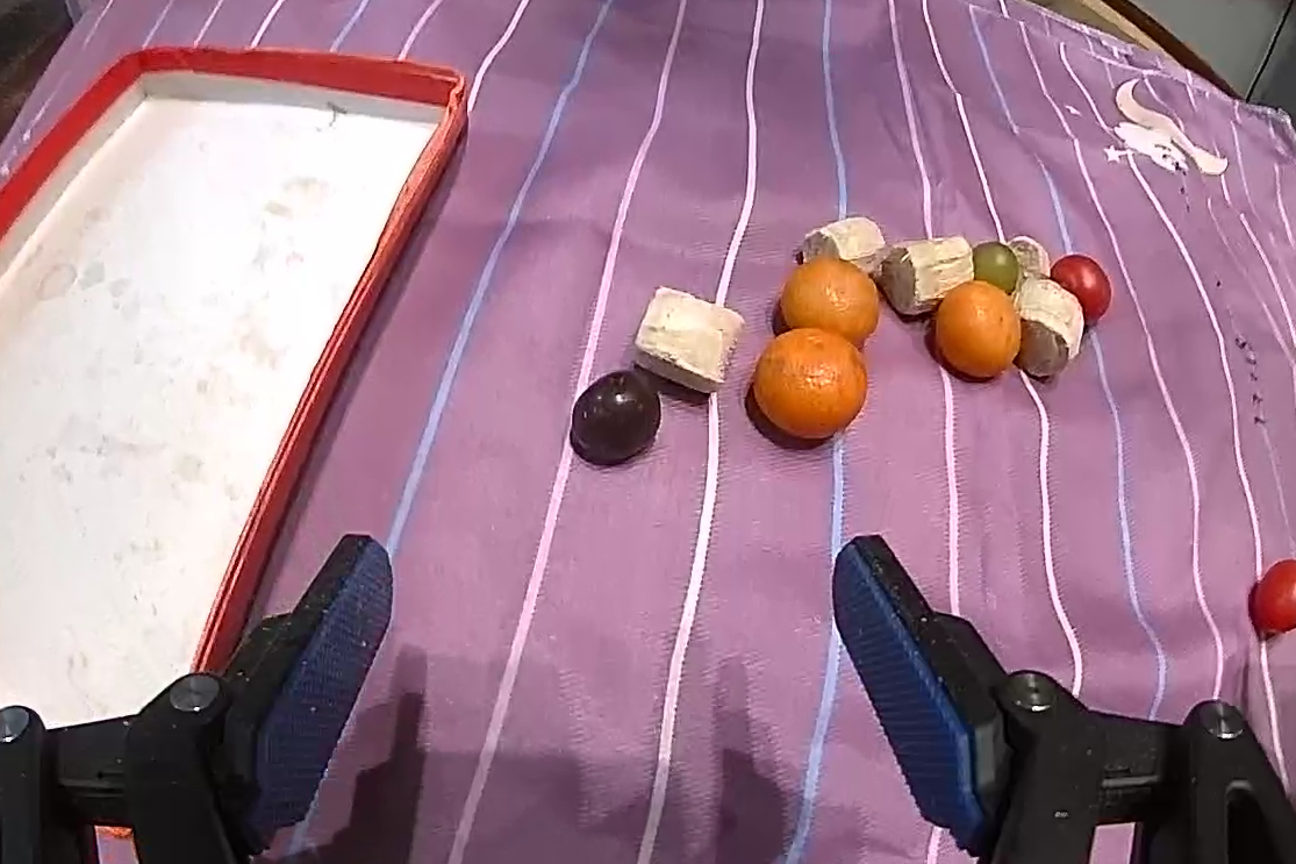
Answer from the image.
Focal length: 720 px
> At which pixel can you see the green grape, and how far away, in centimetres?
<995, 266>, 25.6 cm
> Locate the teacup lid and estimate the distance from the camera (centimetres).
I can't see the teacup lid here.
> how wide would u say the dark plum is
Close to 2.7 cm.
